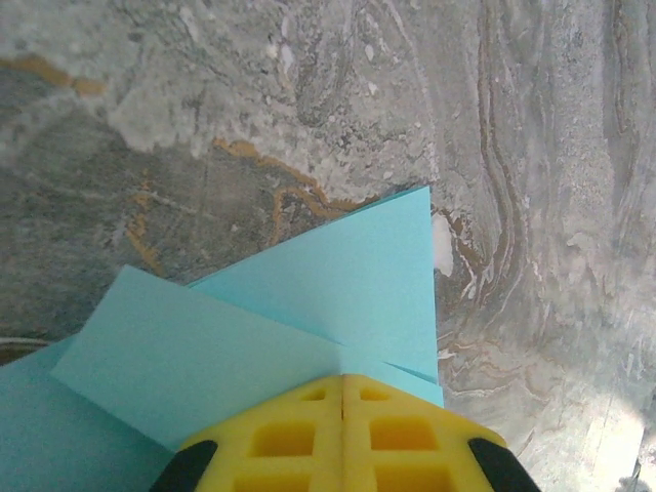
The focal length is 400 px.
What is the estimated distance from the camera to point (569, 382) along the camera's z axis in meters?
0.235

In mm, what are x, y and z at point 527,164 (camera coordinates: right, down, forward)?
(68, -29, 141)

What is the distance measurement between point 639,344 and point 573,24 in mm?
352

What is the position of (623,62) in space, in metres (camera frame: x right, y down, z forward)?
(0.139, -0.088, 0.191)

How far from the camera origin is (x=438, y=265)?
0.375 feet

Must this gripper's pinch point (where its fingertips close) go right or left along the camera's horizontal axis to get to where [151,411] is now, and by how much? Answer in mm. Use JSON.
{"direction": "left", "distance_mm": 31}

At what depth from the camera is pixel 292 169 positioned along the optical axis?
7.5cm

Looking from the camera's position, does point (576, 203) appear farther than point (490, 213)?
Yes

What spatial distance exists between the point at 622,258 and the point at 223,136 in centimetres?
29.3

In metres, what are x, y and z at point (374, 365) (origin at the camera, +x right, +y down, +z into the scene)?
(0.010, 0.030, 0.101)

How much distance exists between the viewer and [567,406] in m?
0.243

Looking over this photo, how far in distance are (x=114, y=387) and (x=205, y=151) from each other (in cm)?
3.9

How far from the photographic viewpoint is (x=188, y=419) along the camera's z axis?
69 mm

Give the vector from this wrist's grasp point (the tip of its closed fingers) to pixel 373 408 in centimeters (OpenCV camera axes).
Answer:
(0.6, -0.5, -2.0)

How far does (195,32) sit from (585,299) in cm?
24.1

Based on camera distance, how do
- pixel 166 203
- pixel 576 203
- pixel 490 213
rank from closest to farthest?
pixel 166 203 → pixel 490 213 → pixel 576 203

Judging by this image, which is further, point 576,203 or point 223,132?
point 576,203

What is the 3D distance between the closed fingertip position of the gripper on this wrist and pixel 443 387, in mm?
52

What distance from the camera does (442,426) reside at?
67mm

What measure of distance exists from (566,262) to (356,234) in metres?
0.147

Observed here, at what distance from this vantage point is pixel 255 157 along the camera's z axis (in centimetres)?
6.9

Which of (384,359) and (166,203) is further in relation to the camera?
(384,359)

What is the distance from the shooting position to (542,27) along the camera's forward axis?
0.426ft

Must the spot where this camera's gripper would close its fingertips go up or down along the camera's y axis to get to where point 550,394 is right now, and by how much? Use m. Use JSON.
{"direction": "down", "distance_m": 0.044}

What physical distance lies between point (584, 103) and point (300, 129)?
0.493ft

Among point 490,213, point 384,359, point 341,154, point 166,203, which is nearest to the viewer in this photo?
point 166,203

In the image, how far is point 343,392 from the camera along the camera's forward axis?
80 millimetres
